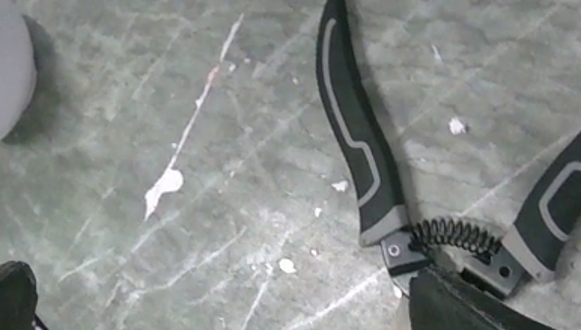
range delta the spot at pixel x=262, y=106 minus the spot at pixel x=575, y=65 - 7 centimeters.
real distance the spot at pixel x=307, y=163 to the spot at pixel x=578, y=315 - 12 centimeters.
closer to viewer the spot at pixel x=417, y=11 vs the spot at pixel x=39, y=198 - The spot at pixel x=417, y=11.
